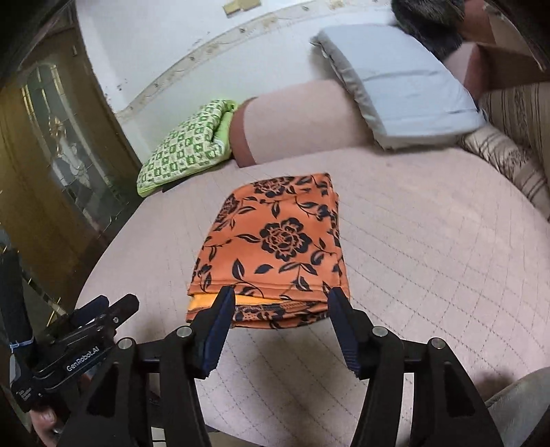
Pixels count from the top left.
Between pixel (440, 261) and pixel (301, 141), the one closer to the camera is pixel (440, 261).
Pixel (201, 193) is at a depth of 652 millimeters.
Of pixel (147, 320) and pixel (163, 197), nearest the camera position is pixel (147, 320).
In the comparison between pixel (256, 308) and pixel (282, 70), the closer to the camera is pixel (256, 308).
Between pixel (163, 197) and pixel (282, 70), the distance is 774 millimeters.
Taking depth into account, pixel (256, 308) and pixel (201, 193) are 515 millimeters apart.
